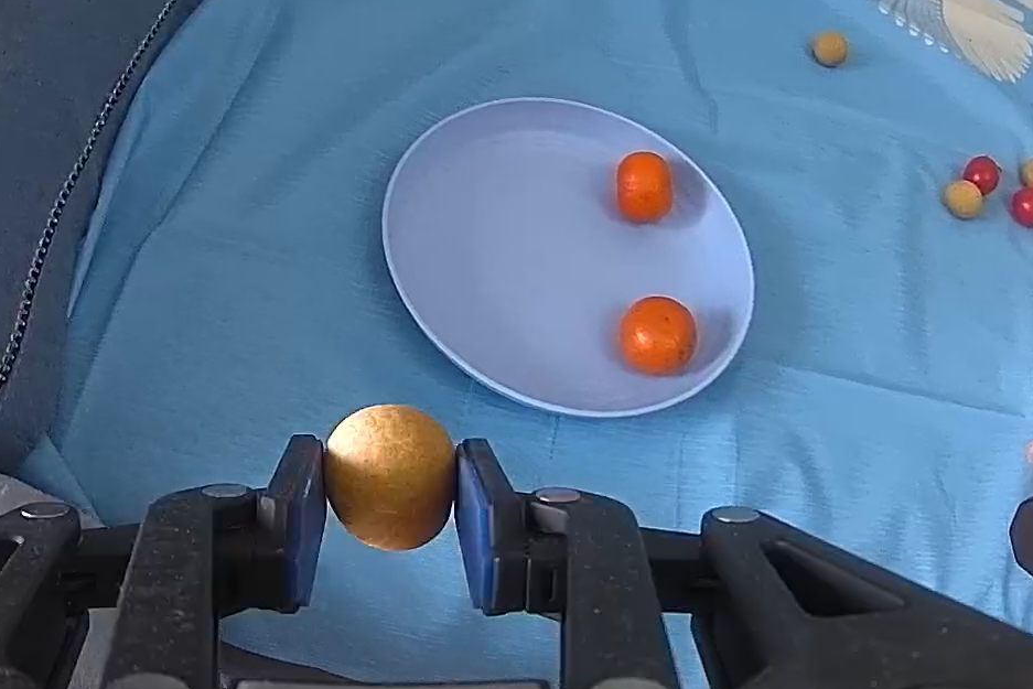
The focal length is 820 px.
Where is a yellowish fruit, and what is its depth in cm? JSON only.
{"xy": [389, 459], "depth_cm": 12.7}
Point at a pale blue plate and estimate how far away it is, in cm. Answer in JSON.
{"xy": [517, 265], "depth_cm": 42.2}
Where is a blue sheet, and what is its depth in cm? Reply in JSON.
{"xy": [885, 395], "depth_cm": 39.7}
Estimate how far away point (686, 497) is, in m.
0.359
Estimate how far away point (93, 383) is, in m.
0.367
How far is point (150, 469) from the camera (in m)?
0.349
